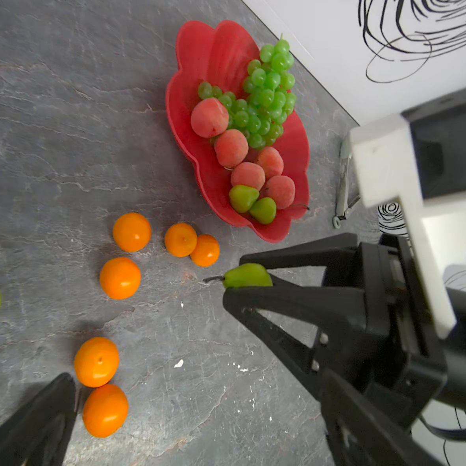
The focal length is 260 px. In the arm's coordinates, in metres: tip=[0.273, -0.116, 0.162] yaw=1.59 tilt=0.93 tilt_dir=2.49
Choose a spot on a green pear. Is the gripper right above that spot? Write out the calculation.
Green pear: pixel (242, 194)
Where the gripper would land: (74, 333)
Error right in the picture ≈ 0.165 m
Error up in the picture ≈ 0.136 m
Picture right, in the arm's axes = (cos(yaw), sin(yaw)) = (cos(1.59), sin(1.59)) = (-0.019, 1.000)
Picture up, in the arm's axes = (-sin(yaw), cos(yaw)) = (-1.000, -0.019)
Move = error right × picture right + error up × picture up = 0.165 × (-0.019, 1.000) + 0.136 × (-1.000, -0.019) = (-0.139, 0.162) m
New position = tip + move = (0.273, -0.116) + (-0.139, 0.162) = (0.134, 0.046) m
Distance to move = √((-0.139)² + 0.162²) = 0.213 m
Lined up (within 0.02 m)? 0.213 ≥ 0.02, so no
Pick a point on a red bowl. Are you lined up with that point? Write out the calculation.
Red bowl: pixel (216, 53)
Where the gripper would land: (74, 333)
Error right in the picture ≈ 0.131 m
Error up in the picture ≈ 0.305 m
Picture right, in the arm's axes = (cos(yaw), sin(yaw)) = (cos(1.59), sin(1.59)) = (-0.019, 1.000)
Picture up, in the arm's axes = (-sin(yaw), cos(yaw)) = (-1.000, -0.019)
Move = error right × picture right + error up × picture up = 0.131 × (-0.019, 1.000) + 0.305 × (-1.000, -0.019) = (-0.307, 0.125) m
New position = tip + move = (0.273, -0.116) + (-0.307, 0.125) = (-0.034, 0.009) m
Distance to move = √((-0.307)² + 0.125²) = 0.331 m
Lined up (within 0.02 m)? 0.331 ≥ 0.02, so no
